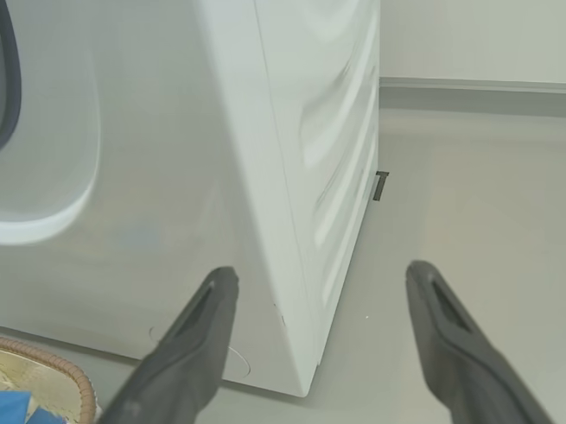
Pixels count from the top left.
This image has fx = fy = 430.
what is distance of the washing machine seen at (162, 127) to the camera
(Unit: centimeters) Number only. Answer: 24
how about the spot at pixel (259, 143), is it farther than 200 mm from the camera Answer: yes
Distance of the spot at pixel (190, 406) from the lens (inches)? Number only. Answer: 3
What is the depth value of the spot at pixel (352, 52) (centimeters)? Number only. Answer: 44
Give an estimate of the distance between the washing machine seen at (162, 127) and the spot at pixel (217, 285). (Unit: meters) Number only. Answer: 0.16
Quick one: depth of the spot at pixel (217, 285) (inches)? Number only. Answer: 4
